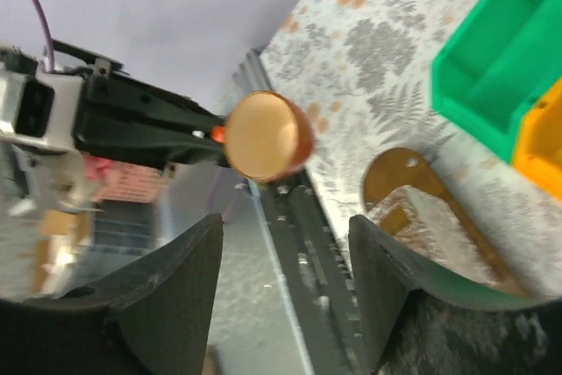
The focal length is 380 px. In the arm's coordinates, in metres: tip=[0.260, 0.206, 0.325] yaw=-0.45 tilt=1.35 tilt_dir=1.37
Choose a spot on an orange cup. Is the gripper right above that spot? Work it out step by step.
Orange cup: at (269, 136)
Where the gripper would land: (544, 278)
Offset right in the picture ≈ -0.078 m
Offset up in the picture ≈ 0.086 m
Picture right, in the arm's axes = (cos(yaw), sin(yaw)) = (cos(-0.45), sin(-0.45)) = (0.900, -0.435)
Picture up, in the arm's axes = (-sin(yaw), cos(yaw)) = (0.435, 0.900)
Move = offset right × picture right + offset up × picture up = -0.078 × (0.900, -0.435) + 0.086 × (0.435, 0.900) = (-0.033, 0.111) m
New position = tip + move = (0.260, 0.206) + (-0.033, 0.111) = (0.227, 0.317) m
Length of the move = √((-0.033)² + 0.111²) = 0.116 m
Lined up (within 0.02 m)? 0.116 ≥ 0.02, so no
